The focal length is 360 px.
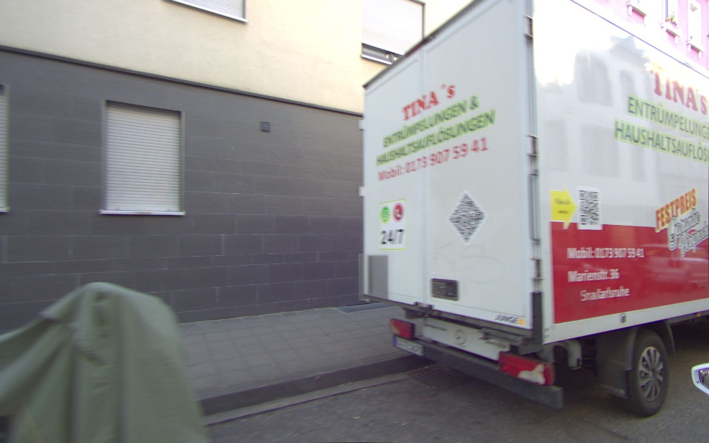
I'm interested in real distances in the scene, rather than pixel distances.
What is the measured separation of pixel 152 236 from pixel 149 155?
1067 millimetres

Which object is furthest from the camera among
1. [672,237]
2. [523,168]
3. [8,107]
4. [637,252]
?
[8,107]

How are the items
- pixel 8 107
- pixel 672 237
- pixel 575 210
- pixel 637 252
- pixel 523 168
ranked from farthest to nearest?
pixel 8 107 → pixel 672 237 → pixel 637 252 → pixel 575 210 → pixel 523 168

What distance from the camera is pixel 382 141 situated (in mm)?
3713

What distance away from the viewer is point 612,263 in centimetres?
269

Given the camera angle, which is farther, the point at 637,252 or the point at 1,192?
the point at 1,192

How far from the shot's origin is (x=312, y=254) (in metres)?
6.09

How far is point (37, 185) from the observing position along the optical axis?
14.1 feet

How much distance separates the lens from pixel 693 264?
339cm

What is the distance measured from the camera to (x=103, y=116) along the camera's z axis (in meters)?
4.71

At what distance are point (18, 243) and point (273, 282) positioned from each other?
3107 millimetres

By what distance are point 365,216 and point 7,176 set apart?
412 centimetres

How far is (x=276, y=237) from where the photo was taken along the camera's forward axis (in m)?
5.79

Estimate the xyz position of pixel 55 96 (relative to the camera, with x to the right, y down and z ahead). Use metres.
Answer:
(-3.63, -1.47, 4.37)

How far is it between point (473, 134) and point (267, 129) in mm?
3886

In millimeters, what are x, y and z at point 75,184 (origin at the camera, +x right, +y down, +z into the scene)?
(-3474, -467, 4488)

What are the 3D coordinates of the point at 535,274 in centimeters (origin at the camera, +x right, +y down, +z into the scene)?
(111, 30, 227)

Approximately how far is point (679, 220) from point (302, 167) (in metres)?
4.78

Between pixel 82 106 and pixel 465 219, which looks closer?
pixel 465 219

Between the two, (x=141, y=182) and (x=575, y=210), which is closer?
(x=575, y=210)

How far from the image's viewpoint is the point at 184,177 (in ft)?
16.8

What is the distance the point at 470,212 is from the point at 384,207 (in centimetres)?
115

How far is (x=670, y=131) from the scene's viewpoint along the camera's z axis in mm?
3318
